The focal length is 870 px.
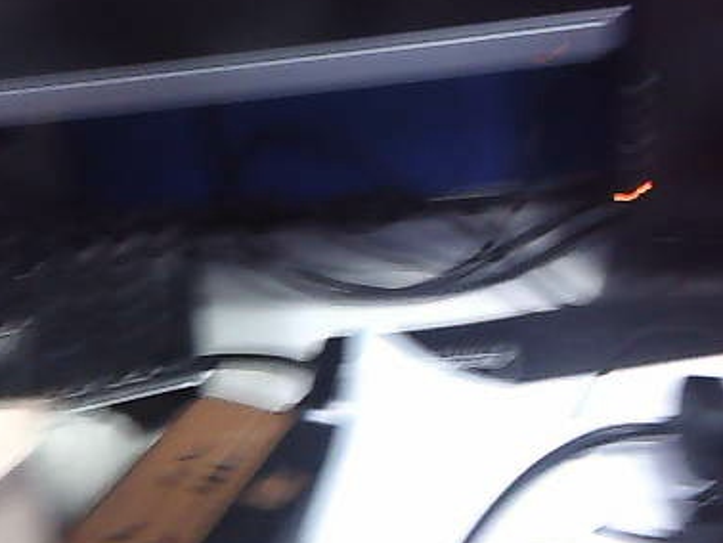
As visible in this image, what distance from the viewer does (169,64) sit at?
36.8cm

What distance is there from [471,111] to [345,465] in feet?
0.923

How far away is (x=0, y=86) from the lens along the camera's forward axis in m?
0.370

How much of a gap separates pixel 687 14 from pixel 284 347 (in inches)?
9.25

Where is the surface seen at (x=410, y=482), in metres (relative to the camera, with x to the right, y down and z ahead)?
(0.018, 0.081, 0.341)

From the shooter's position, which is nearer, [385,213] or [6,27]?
[6,27]

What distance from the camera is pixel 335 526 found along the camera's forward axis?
319mm

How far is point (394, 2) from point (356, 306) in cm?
16.9

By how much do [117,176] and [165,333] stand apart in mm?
205

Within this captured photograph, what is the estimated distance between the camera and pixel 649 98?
388 millimetres

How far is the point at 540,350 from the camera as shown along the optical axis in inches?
16.31

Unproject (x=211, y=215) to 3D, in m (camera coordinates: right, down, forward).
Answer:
(-0.097, -0.037, 0.556)

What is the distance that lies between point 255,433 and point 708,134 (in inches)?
9.22

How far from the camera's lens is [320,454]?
1.055ft

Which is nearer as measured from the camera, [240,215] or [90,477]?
[90,477]

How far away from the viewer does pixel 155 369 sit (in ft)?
1.196

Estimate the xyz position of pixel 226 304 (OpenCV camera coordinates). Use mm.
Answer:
(-75, 19, 480)

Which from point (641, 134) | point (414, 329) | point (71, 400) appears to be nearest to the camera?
point (71, 400)

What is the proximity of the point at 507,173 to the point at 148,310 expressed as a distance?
27.2cm

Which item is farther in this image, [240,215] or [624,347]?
[240,215]

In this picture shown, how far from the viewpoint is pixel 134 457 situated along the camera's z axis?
1.110 feet

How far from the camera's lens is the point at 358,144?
55.6cm

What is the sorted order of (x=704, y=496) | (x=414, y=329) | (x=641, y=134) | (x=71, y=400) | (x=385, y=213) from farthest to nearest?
(x=385, y=213), (x=414, y=329), (x=641, y=134), (x=71, y=400), (x=704, y=496)
